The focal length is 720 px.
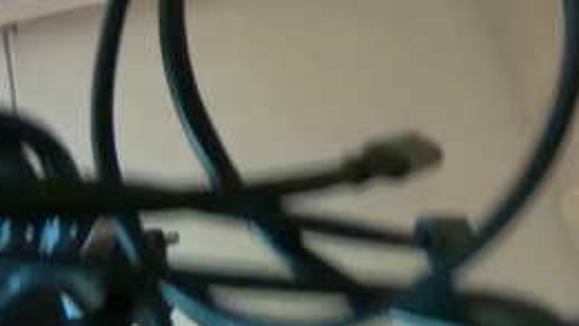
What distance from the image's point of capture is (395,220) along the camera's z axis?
92.8cm

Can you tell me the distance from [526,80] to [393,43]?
200 mm

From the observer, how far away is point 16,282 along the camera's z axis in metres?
0.215

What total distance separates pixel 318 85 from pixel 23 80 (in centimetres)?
39.3

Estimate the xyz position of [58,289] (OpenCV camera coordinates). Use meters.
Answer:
(-0.064, 0.036, 0.223)

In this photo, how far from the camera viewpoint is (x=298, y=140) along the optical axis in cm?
97.5

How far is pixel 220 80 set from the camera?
39.71 inches

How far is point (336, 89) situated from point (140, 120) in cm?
25.9

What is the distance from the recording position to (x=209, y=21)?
1.031m

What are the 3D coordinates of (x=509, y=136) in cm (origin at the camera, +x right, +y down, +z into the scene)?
(29.4, -3.6, 93.2)

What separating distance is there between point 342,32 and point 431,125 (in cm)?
18.1

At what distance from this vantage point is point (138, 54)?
1.027 m

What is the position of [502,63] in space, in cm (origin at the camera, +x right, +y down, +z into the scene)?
(29.3, -13.8, 95.8)

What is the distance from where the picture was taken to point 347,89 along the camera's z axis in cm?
98.4

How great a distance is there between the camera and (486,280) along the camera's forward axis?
89.1 centimetres

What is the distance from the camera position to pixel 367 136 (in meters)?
0.965
